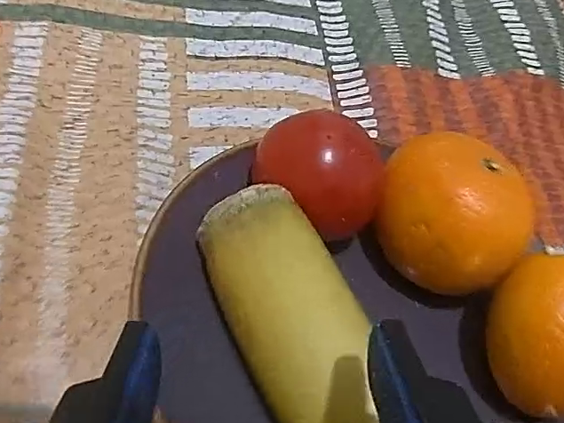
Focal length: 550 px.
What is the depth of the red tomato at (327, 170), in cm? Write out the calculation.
Real span: about 4.8 cm
Edges: (272, 126), (375, 209)
Span in pixels = sqrt((375 - 272)^2 + (209 - 126)^2) = 132 px
Distance from the camera = focal length * real span / span in pixels = 550 * 4.8 / 132 = 20.0 cm
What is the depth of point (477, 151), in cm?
19.9
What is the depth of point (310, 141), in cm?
19.0
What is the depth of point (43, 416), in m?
0.145
